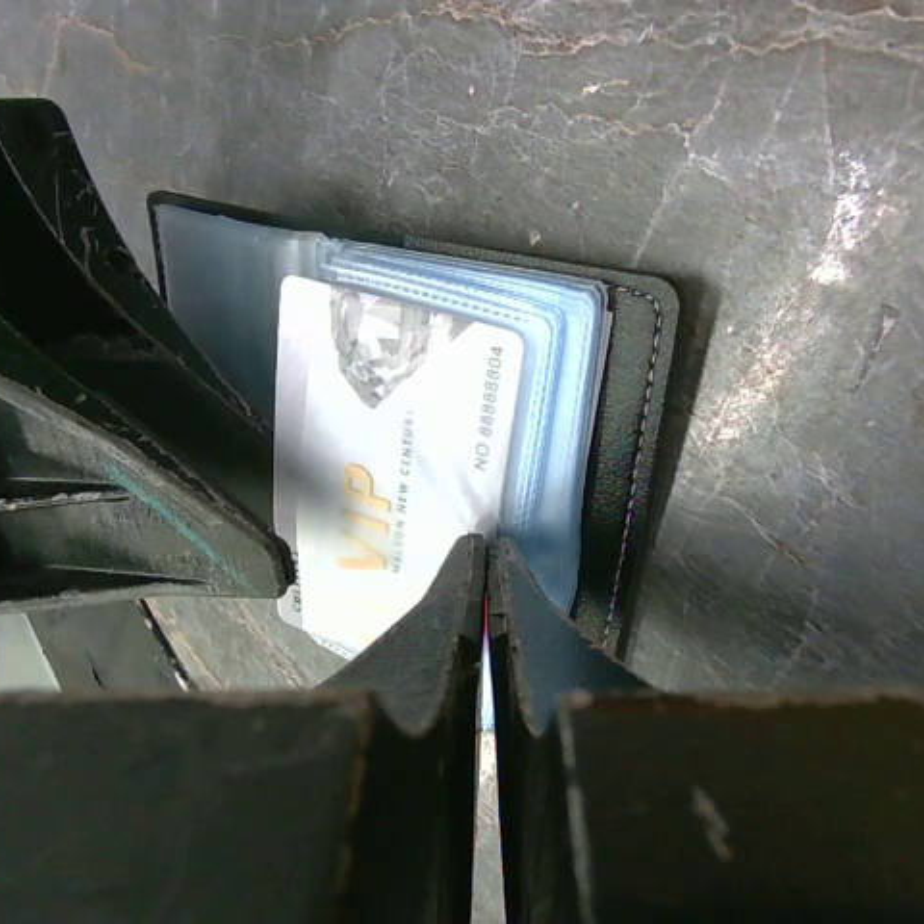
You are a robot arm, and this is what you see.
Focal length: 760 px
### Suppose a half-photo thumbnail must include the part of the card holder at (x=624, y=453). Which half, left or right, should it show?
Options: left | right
right

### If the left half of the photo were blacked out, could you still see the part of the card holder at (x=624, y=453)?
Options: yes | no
yes

